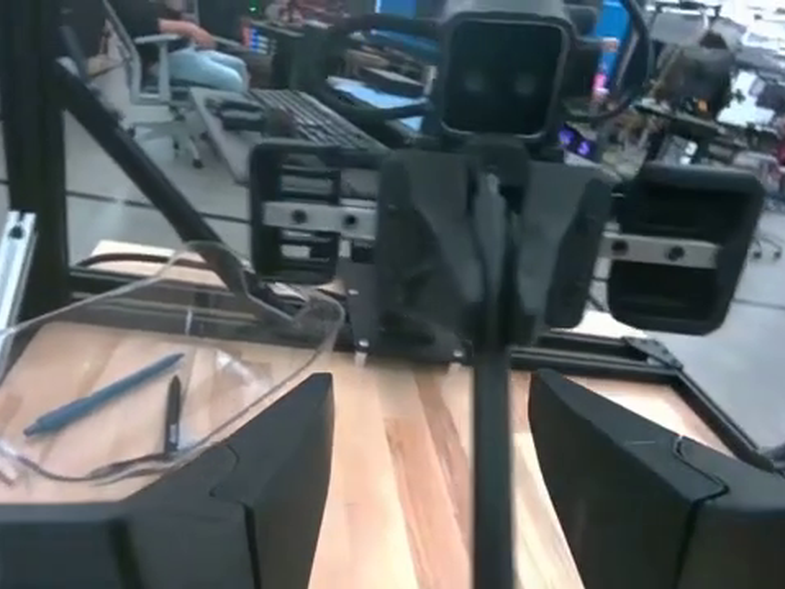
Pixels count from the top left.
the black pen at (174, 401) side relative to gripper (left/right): left
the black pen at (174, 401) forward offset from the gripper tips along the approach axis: 0.29 meters
